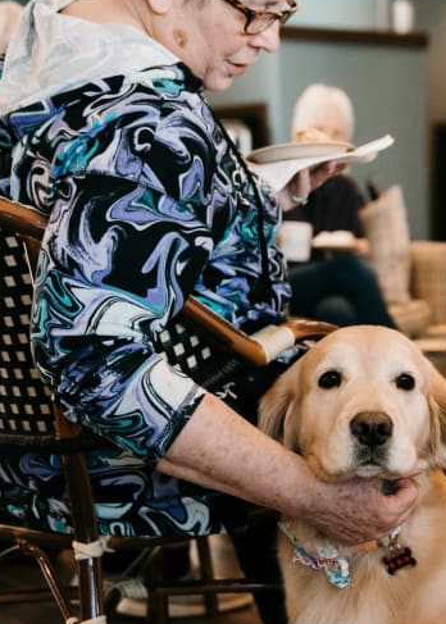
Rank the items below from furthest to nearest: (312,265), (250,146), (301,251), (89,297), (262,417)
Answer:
(250,146), (312,265), (301,251), (262,417), (89,297)

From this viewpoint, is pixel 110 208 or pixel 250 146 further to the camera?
pixel 250 146

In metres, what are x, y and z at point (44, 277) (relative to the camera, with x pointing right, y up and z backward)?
(-0.20, 0.04, -1.22)

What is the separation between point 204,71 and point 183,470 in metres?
0.54

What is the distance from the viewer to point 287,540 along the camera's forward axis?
1484 mm

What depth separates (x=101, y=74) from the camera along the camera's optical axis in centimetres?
131

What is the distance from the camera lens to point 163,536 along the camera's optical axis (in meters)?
1.50

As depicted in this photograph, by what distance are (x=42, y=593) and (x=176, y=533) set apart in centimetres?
31

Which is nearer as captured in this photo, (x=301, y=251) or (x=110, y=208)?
(x=110, y=208)

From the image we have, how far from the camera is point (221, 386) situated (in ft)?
4.79

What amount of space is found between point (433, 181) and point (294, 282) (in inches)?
263

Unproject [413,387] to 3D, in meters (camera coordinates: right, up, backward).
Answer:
(0.24, -0.09, -1.37)

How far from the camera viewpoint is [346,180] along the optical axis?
4.65 meters

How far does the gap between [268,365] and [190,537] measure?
261mm

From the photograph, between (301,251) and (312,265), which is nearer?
(301,251)

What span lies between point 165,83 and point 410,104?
662 centimetres

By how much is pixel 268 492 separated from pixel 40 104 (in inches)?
21.2

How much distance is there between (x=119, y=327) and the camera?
1203 millimetres

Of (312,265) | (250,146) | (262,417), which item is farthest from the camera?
(250,146)

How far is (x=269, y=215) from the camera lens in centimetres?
150

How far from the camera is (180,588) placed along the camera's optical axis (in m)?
1.73

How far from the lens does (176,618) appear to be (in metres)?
2.59

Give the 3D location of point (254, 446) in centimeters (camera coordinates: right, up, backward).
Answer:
(4, -15, -125)
